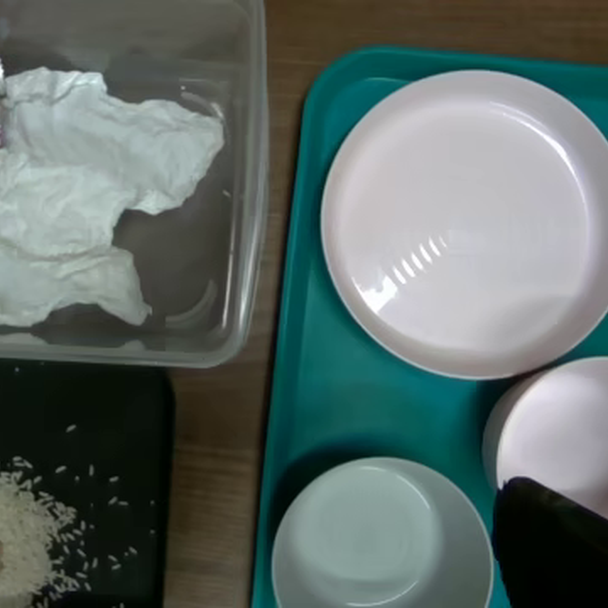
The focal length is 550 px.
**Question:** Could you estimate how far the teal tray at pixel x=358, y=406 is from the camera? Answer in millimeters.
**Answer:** 347 millimeters.

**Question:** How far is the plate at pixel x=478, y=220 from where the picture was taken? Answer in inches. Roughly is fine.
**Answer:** 14 inches.

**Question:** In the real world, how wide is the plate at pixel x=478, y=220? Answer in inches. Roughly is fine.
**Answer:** 7 inches.

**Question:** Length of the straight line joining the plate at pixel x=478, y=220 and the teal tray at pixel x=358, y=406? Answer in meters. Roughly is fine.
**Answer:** 0.14 meters.

